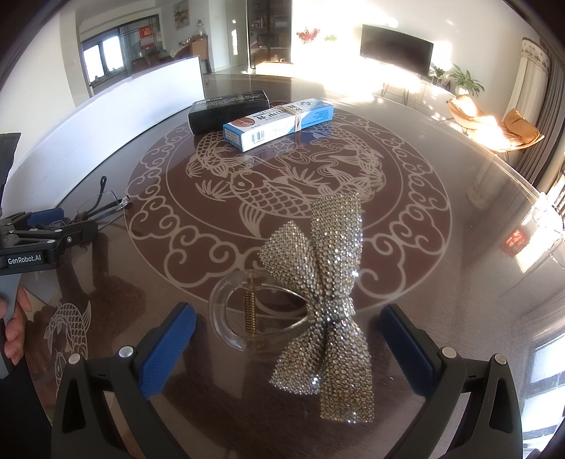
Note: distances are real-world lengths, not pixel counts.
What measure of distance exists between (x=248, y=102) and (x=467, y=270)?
0.29 meters

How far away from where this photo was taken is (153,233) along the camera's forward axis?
15.0 centimetres

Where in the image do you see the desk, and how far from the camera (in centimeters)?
(441, 300), 11.6 centimeters

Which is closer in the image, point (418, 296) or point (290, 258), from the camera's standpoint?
point (290, 258)

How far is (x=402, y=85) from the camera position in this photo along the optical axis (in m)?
1.82

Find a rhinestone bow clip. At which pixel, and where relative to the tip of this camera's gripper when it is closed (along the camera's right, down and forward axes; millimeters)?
(325, 282), offset (15, -19, -41)

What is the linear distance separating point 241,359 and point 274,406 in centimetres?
3.1

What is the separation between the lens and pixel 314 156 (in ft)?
0.68

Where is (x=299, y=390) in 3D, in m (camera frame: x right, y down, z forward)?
(0.006, 0.061, 0.073)

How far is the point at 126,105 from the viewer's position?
0.712 feet

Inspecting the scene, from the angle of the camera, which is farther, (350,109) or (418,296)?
(350,109)

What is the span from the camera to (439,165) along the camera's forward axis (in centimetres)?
21.7

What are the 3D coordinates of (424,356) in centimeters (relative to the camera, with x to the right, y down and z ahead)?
(5.2, 4.3, 6.0)

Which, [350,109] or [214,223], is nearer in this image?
[214,223]

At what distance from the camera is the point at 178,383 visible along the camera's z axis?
89 mm

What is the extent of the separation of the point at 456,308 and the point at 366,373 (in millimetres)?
97

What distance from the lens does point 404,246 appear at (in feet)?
0.47

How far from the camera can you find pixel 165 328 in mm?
78

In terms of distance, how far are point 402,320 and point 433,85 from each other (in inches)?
114.09
